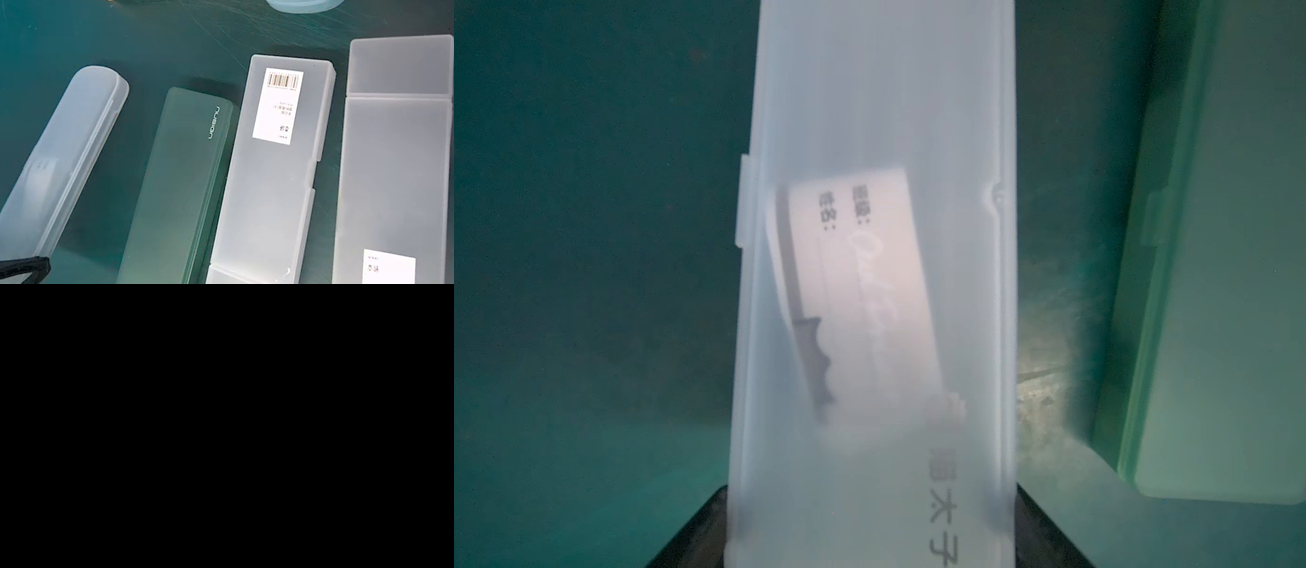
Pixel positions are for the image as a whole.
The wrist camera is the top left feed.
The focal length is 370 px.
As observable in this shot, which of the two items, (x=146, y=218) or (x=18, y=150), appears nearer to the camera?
(x=146, y=218)

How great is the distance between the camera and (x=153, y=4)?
410 mm

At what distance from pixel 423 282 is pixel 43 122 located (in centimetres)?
43.6

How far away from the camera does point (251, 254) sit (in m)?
0.293

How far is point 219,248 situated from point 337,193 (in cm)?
10.6

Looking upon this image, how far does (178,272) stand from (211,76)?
172 mm

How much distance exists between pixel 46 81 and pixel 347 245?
0.405 meters

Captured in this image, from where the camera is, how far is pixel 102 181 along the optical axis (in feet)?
1.332

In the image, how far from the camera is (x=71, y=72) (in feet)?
1.494

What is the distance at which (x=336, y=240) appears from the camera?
0.866 ft

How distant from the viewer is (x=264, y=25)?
1.128ft

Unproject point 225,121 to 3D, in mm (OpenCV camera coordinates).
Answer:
(-1, -17, 322)

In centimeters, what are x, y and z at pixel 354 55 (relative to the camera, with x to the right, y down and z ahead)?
(9.9, -6.2, 27.8)

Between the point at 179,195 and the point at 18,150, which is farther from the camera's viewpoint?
the point at 18,150

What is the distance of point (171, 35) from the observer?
39.2 cm

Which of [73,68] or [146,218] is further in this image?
[73,68]

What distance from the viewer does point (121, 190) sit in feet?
1.287
